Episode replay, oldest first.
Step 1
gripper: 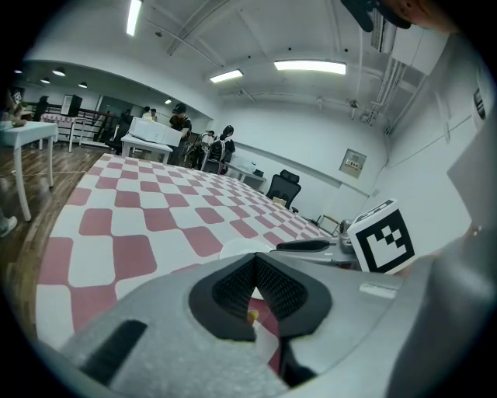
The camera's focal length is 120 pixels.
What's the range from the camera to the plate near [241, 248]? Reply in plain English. The depth is 0.25 m.
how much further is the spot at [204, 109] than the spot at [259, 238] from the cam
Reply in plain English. My estimate is 3.35 m.
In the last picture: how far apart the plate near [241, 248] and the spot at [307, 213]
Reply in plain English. roughly 2.74 m
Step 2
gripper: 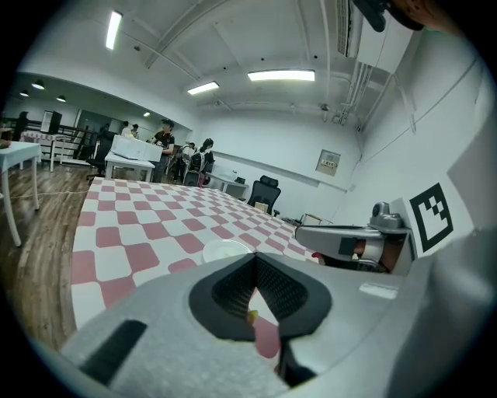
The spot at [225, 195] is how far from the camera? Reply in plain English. Depth: 1.05 m.
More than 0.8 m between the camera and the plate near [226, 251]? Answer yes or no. no
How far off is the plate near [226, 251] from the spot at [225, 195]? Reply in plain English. Close to 0.76 m.
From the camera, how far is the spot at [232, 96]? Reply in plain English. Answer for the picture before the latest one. I'd estimate 3.56 m.
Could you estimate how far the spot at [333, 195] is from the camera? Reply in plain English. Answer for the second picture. The depth is 2.35 m.
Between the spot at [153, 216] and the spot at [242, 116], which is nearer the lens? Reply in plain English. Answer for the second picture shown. I'd say the spot at [153, 216].
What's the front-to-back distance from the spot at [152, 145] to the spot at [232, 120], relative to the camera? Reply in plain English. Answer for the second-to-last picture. It's 2.82 m farther away.
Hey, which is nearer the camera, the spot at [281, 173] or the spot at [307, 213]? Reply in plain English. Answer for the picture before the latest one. The spot at [281, 173] is closest.
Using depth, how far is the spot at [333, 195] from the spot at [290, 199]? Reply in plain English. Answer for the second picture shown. Best guess: 1.01 m.
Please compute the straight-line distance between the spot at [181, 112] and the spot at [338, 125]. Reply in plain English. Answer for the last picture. Straight line: 5.11 m.
